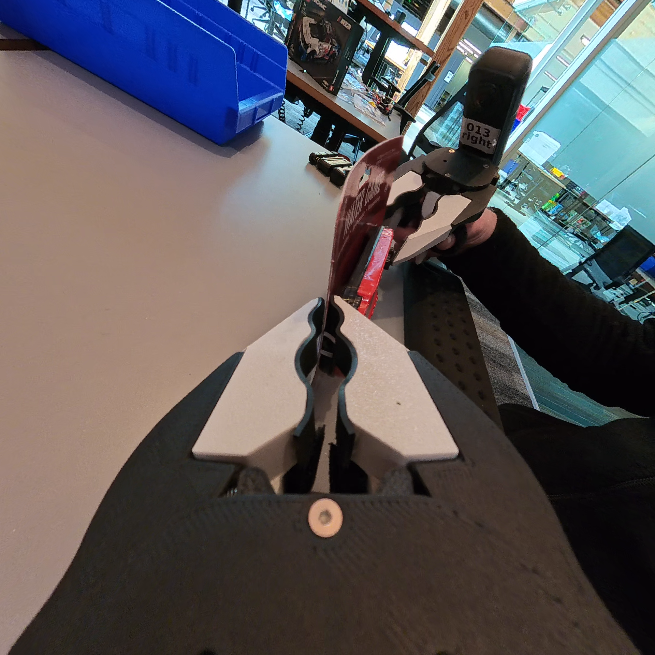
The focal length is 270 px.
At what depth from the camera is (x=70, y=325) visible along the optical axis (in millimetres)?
163

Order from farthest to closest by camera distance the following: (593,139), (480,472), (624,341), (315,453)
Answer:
(593,139) > (624,341) > (315,453) > (480,472)

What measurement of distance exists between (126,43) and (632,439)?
672 millimetres

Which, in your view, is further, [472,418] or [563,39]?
[563,39]

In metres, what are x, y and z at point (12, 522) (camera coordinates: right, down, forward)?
(-0.128, 0.079, 0.112)

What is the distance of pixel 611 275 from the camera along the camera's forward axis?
2151mm

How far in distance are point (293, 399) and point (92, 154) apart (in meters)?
0.326

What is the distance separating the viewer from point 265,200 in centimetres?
33.9

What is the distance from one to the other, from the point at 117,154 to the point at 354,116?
1385 mm

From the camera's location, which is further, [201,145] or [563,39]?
[563,39]

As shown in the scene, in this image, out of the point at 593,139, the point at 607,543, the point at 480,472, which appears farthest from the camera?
the point at 593,139

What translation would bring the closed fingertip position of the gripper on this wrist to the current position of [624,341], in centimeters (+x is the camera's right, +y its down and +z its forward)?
(37.5, 3.3, 19.5)

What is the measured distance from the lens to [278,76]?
45.3cm

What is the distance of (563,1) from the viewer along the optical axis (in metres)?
3.793

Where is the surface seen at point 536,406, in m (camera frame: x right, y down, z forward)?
(1.325, 0.504, 1.745)

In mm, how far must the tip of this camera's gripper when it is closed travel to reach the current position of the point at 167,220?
191

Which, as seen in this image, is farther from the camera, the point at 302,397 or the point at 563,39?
the point at 563,39

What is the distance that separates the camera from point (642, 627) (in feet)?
0.576

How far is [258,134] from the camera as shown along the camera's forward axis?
449 mm

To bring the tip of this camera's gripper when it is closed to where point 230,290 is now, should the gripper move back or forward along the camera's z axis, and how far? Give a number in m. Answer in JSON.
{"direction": "forward", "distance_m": 0.080}

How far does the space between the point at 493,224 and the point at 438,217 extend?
0.356 feet

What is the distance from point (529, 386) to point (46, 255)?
7.641 ft

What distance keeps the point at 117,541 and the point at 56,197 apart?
27.0 centimetres

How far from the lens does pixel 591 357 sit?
0.358m

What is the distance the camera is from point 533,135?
3.347 meters

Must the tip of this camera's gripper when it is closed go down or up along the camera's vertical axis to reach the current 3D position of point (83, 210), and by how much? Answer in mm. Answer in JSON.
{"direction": "up", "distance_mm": 75}

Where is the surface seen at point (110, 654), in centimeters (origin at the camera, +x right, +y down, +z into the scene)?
(-2.9, 4.3, 3.6)
